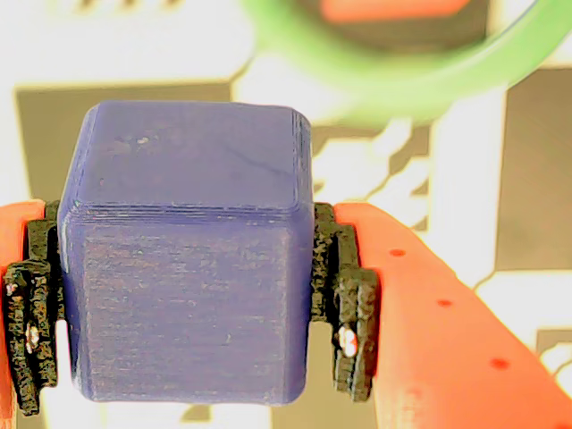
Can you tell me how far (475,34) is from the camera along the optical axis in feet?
0.516

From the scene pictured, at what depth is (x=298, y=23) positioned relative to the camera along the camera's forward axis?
0.517 ft

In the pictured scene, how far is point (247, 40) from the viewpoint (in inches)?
6.30

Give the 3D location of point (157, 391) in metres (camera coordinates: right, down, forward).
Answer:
(-0.025, 0.030, 0.096)

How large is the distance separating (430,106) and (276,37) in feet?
0.156

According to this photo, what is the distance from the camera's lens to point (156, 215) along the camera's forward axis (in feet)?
0.287

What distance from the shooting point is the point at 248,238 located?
8.9 cm

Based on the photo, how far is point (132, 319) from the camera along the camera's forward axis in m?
0.092

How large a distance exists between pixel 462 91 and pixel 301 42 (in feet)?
0.156

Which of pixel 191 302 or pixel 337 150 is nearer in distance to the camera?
pixel 191 302

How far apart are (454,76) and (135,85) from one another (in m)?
0.091

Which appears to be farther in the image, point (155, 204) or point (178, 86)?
point (178, 86)

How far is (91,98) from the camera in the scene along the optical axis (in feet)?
0.552

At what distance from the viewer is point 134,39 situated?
16.1 centimetres

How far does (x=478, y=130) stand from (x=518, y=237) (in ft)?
0.127

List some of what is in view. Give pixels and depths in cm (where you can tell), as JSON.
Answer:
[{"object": "green circle", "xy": [402, 86], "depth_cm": 16.4}, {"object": "blue cube", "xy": [189, 171]}, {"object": "red cube", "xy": [393, 8]}]

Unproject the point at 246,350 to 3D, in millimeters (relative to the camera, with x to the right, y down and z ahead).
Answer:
(-10, 23, 95)
